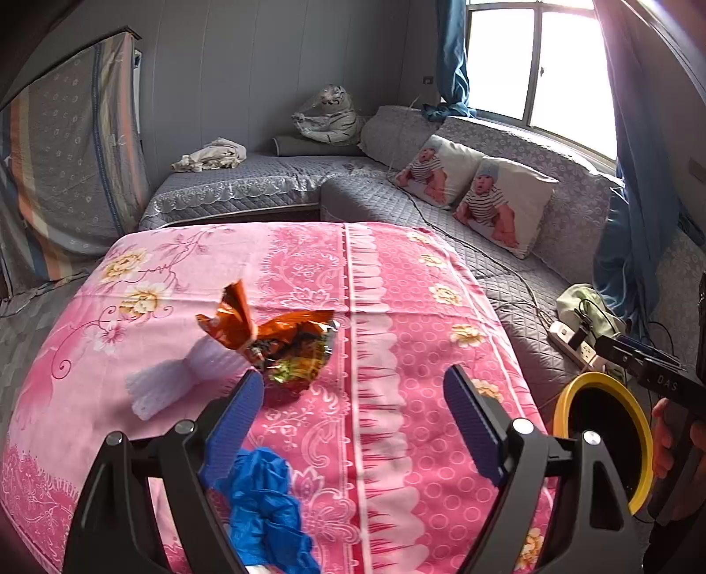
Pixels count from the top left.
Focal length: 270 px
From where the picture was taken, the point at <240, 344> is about 22.9 centimetres away.
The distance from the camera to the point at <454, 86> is 129.7 centimetres.
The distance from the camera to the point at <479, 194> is 99.2 centimetres.
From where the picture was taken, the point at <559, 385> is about 43.0 centimetres away.
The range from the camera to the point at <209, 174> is 129.7 centimetres.
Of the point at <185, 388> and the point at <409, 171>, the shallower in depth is the point at <185, 388>.
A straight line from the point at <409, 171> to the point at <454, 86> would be 85.5 centimetres long.
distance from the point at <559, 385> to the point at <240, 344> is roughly 59.1 centimetres
